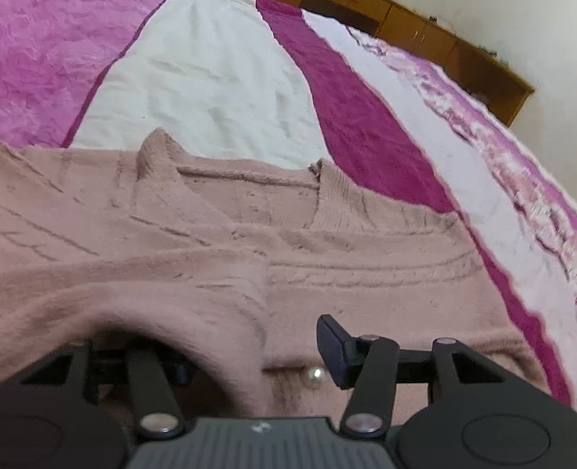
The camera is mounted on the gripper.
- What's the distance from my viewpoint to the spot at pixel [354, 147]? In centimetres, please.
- 44.0 cm
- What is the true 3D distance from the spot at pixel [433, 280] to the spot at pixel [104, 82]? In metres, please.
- 0.402 m
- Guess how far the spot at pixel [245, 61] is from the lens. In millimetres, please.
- 518 mm
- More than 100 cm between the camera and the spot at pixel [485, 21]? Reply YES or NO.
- YES
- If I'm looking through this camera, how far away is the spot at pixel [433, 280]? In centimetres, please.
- 29.7 cm
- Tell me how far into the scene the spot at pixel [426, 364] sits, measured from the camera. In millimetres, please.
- 96 mm
